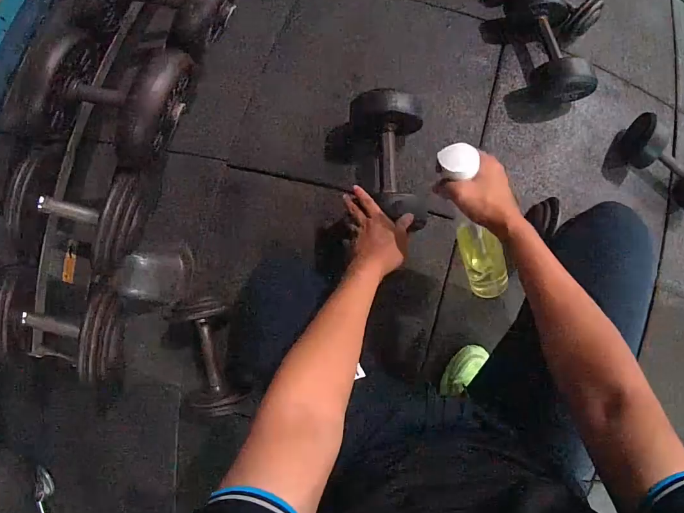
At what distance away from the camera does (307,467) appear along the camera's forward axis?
0.285 meters

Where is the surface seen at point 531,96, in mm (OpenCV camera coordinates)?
(398, -368, 757)

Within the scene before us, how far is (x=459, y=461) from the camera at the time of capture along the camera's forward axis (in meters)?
0.350

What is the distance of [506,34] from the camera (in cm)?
76.3

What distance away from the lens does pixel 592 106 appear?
74.8cm

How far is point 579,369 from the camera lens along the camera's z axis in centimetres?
33.8

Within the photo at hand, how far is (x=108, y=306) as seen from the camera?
54.7 centimetres

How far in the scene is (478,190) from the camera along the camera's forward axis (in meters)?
0.461

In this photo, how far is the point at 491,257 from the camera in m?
0.613

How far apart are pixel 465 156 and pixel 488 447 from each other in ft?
1.136

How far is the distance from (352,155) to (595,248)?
1.627 ft

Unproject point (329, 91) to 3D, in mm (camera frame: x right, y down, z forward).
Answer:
(-36, -350, 796)

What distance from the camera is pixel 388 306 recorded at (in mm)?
683

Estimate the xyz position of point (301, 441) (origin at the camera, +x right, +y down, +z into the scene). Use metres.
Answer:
(-0.037, 0.146, 0.294)

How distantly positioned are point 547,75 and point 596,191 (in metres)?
0.291

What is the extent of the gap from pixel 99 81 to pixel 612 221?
90.1 centimetres
